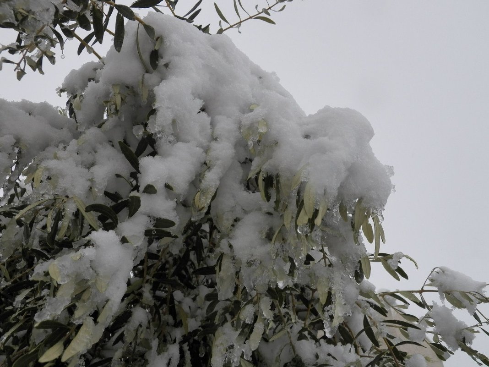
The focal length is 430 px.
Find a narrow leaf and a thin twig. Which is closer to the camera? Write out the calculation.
Narrow leaf: pixel (98, 23), depth ≈ 51.6 cm
Thin twig: pixel (87, 46), depth ≈ 62.8 cm
Comparison: 51.6 < 62.8
Answer: narrow leaf
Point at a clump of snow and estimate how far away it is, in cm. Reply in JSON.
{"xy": [457, 286], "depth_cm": 57.7}
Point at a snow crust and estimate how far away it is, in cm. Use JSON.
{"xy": [450, 326], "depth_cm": 58.6}
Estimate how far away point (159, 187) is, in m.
0.479
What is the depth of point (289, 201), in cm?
47.7
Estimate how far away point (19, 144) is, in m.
0.561
